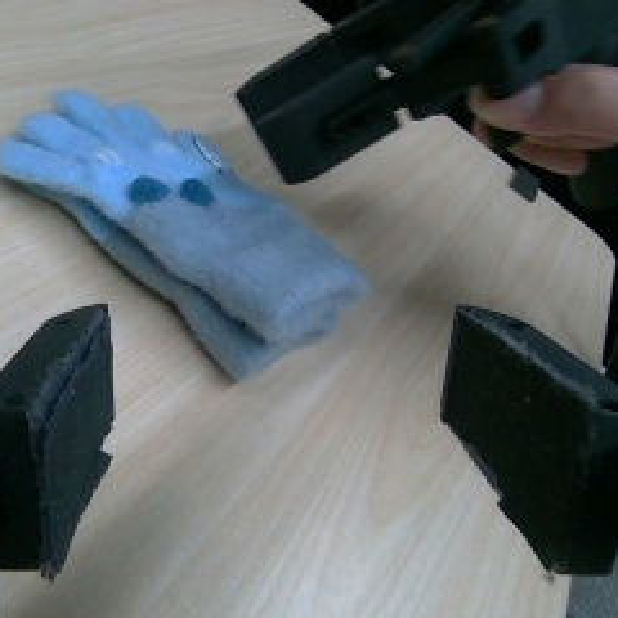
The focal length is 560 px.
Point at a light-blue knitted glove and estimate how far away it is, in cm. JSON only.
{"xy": [209, 240], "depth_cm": 18.3}
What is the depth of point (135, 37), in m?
0.300
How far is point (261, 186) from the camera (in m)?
0.261
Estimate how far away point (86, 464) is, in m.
0.087
